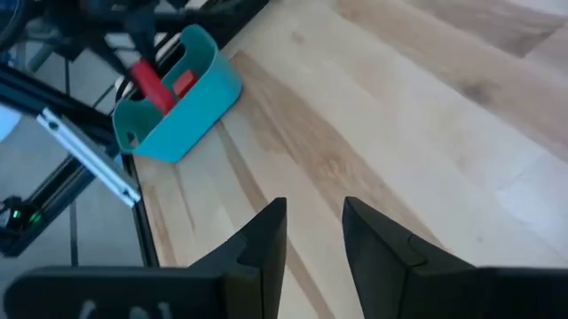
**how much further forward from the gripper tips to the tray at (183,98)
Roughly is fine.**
8 in

